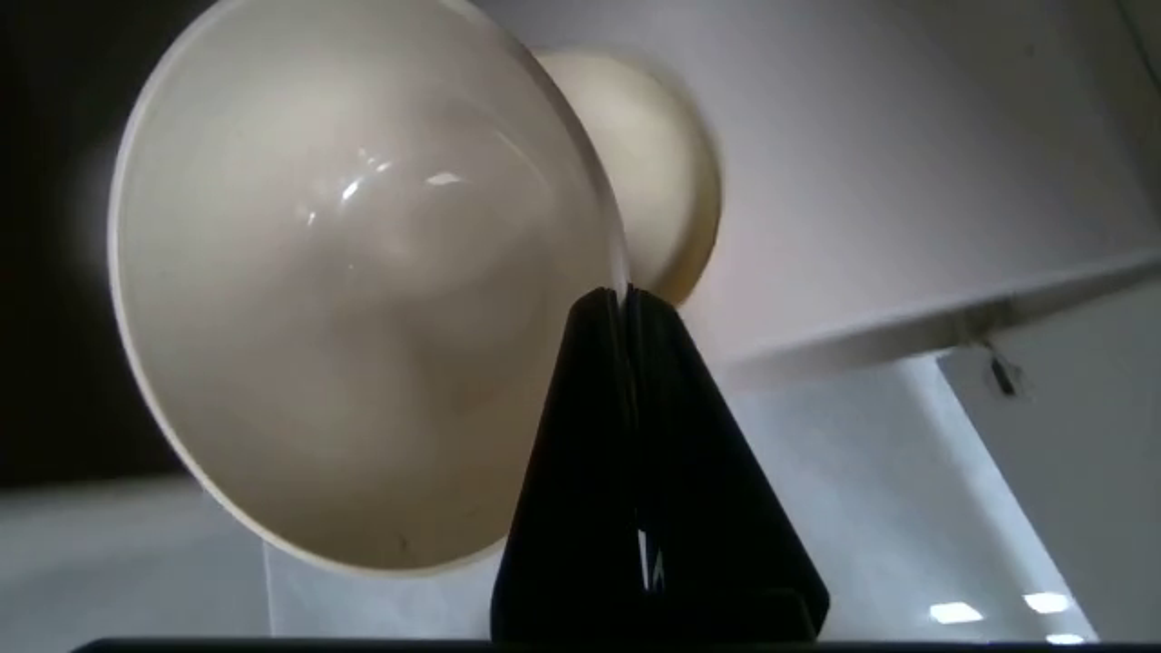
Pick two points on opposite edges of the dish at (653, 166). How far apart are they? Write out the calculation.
True size: about 10.6 cm
Edges: (604, 50), (699, 274)
Size in pixels = sqrt((699 - 604)^2 + (274 - 50)^2) = 243 px
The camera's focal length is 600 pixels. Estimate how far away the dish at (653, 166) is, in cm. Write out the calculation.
Distance from the camera = focal length * true size / size in pixels = 600 * 10.6 / 243 = 26.2 cm
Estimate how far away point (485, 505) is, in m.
0.16
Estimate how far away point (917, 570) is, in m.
0.59
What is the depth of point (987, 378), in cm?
42.3
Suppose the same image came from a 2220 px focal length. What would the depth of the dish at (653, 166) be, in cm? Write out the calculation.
Distance from the camera = focal length * true size / size in pixels = 2220 * 10.6 / 243 = 96.8 cm
